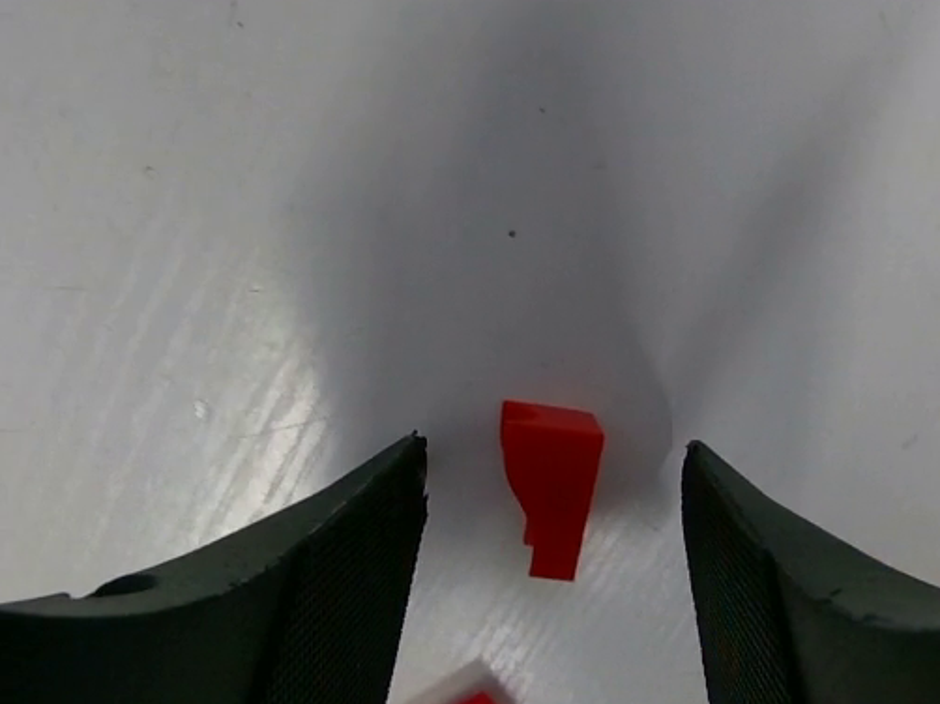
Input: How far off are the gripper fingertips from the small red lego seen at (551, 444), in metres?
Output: 0.010 m.
